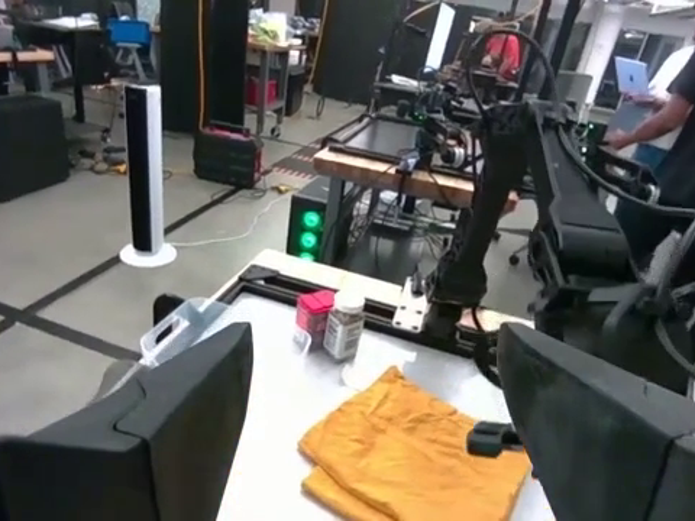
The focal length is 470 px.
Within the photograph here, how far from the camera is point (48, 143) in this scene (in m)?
3.05

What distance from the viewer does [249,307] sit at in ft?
2.72

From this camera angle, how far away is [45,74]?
3.25 m

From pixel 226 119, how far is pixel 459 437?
3.75m

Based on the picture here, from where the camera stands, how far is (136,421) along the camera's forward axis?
0.197 ft

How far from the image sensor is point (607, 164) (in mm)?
1682

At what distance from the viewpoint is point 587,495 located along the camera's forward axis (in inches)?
2.98

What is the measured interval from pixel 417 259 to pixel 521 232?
1.22 meters

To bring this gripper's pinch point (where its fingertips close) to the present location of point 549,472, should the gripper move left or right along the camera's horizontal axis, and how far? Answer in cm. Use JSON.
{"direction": "right", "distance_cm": 3.0}

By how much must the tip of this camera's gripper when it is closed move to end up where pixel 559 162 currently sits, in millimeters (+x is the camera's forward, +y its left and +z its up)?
(358, -202, 117)

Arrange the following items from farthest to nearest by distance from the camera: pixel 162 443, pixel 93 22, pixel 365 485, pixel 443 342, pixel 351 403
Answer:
pixel 93 22
pixel 443 342
pixel 351 403
pixel 365 485
pixel 162 443

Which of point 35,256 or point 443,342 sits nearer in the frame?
point 443,342

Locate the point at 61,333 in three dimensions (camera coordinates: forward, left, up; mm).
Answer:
(1914, 1192, -305)

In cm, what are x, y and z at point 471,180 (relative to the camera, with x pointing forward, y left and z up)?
(180.3, -47.2, 30.6)

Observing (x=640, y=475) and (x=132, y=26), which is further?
(x=132, y=26)

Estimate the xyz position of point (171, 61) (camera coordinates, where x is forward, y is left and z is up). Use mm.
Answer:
(3848, 1458, 1648)

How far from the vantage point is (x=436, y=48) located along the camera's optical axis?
9.679 ft

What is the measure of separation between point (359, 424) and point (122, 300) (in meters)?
1.92

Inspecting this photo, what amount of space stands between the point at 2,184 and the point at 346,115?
4191 mm

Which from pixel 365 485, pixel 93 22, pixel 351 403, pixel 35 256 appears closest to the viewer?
pixel 365 485

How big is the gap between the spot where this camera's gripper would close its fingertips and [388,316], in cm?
76.0

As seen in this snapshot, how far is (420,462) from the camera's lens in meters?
0.58

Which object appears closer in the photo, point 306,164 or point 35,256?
point 35,256

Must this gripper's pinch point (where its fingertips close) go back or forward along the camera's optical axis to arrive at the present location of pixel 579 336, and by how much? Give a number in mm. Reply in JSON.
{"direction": "forward", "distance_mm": 247}

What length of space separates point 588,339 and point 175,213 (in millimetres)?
3114

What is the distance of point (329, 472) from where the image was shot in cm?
54.1
